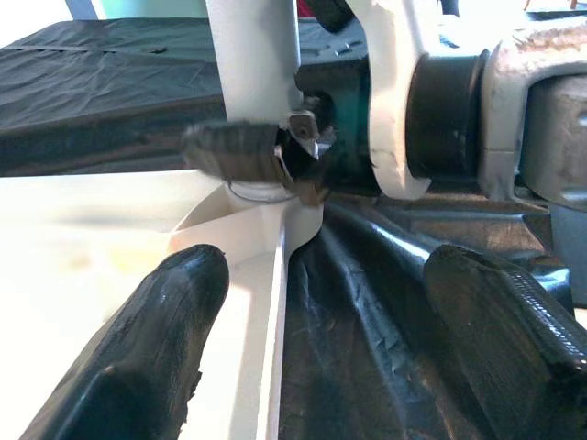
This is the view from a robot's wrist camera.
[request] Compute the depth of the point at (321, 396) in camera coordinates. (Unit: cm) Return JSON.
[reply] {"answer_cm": 16.3}
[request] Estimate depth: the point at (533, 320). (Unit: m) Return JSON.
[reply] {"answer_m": 0.062}
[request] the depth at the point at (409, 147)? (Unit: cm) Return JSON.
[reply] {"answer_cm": 11.8}
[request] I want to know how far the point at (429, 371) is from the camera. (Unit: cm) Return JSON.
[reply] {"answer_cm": 16.5}
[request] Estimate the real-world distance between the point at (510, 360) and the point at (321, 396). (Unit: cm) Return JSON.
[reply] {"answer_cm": 11.3}
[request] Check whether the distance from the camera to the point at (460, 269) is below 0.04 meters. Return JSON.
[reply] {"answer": false}
